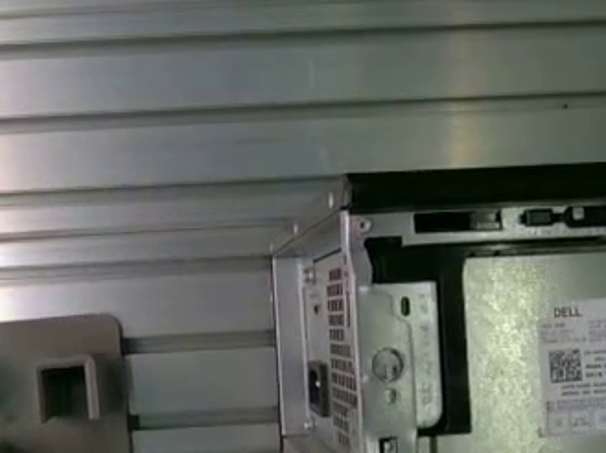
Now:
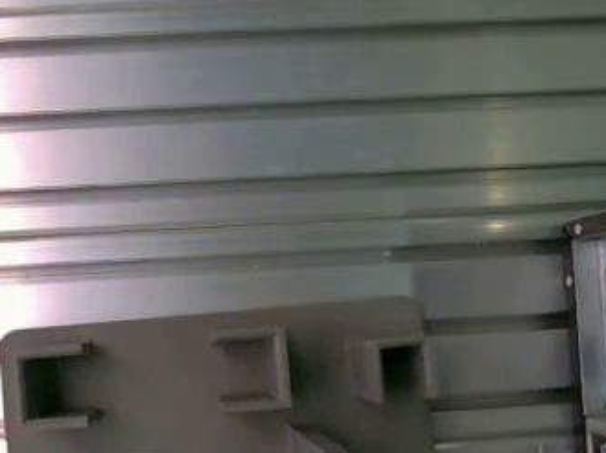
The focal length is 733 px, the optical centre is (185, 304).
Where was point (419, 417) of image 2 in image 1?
[119, 436]
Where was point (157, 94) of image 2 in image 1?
out of view
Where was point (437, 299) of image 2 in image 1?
[139, 317]
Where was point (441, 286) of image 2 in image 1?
[143, 304]
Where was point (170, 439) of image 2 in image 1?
out of view
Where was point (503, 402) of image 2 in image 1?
[208, 421]
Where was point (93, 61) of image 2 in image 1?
out of view
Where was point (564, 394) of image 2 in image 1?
[271, 414]
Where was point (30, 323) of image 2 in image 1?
out of view
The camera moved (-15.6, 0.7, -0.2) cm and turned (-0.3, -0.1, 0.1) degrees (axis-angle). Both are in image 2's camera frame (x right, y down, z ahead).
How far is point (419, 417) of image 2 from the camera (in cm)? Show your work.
In image 1: (119, 436)
Lens distortion: small
With the camera's turn undone = (119, 436) rotated by (0.3, 0.1, -0.1) degrees = (121, 432)
Disparity in x = 121 - 419 = -298 px
Pixels from centre = 121 - 185 = -64 px
Depth = (focal length · move right - pixels from centre · move ahead) / disparity = (733 · (-15.6) - (-64) · (-0.2)) / (-298) = (-11434.8 - 12.8) / (-298) = -11447.6 / (-298) = 38.4 cm
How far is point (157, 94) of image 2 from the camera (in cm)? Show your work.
In image 1: out of view, so can't triangulate
Depth ≈ 38.4 cm
